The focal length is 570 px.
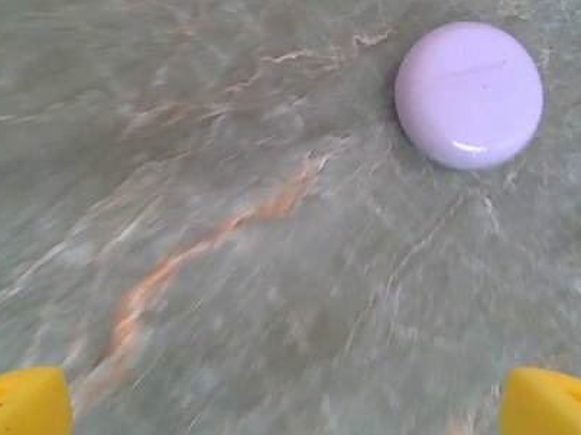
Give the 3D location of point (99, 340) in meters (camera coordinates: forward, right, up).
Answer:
(0.177, -0.059, -0.038)

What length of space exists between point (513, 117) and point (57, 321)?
0.158 meters

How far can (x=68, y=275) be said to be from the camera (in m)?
0.176

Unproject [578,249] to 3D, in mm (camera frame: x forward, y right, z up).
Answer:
(205, 102, -11)

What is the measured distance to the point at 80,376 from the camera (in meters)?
0.175

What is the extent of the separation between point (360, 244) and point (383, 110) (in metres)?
0.047

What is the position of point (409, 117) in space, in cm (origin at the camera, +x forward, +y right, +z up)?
(18.5, 3.9, 3.3)

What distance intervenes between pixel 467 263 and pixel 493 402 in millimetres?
47

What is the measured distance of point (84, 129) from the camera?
180mm

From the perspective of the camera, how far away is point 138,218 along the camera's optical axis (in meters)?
0.181

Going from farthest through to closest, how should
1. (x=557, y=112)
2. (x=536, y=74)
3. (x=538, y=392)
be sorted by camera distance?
(x=557, y=112) → (x=536, y=74) → (x=538, y=392)

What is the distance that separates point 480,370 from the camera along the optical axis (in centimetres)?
19.5

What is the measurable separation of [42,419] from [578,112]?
201 millimetres

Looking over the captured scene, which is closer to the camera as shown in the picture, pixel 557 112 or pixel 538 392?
pixel 538 392

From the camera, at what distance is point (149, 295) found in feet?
0.591

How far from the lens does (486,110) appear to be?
182 mm

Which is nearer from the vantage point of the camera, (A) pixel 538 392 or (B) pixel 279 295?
(A) pixel 538 392

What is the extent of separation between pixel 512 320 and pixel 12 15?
0.644 ft

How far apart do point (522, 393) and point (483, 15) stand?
16.0cm

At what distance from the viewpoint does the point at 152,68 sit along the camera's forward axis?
185mm

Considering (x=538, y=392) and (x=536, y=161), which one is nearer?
(x=538, y=392)

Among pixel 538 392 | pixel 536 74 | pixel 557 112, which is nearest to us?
pixel 538 392

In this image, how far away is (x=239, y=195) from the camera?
18.7 cm
